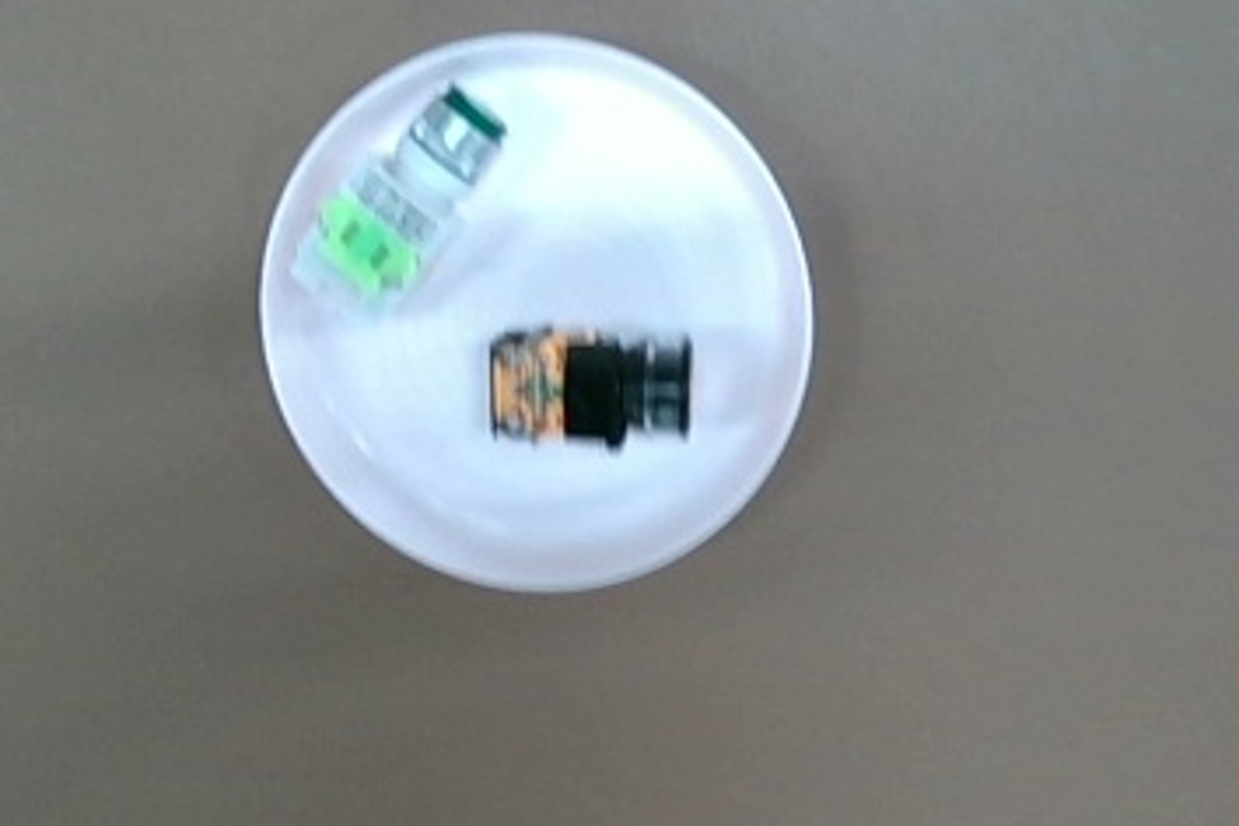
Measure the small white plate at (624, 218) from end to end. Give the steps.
Real span ≈ 18.7 cm
Edges: (535, 36), (535, 589)
Span in the image = 589 - 36 = 553 px
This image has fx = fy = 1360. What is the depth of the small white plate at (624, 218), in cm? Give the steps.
Depth = focal length × real span / span in the image = 1360 × 18.7 / 553 = 46.0 cm
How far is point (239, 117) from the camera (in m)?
0.453
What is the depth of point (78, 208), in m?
0.462
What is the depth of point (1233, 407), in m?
0.473
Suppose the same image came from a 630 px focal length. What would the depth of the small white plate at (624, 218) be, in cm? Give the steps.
Depth = focal length × real span / span in the image = 630 × 18.7 / 553 = 21.3 cm
